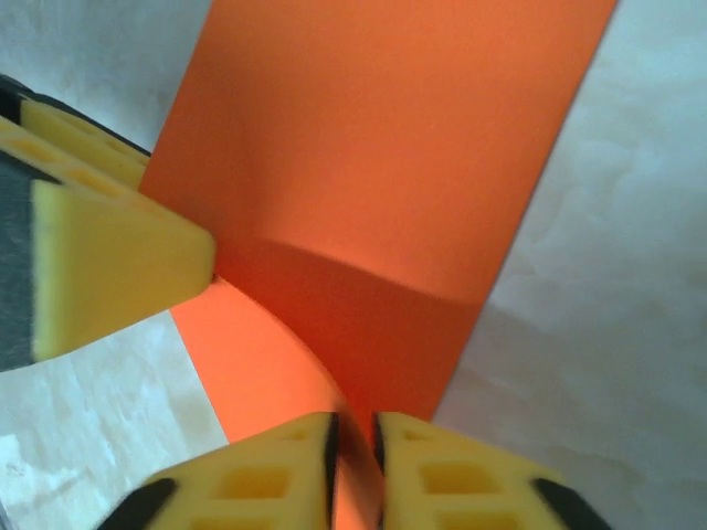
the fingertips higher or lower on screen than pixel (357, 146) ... Lower.
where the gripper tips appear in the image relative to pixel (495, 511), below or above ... Above.
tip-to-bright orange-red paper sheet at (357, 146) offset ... 0.001 m to the right, then 0.052 m up, then 0.049 m forward.
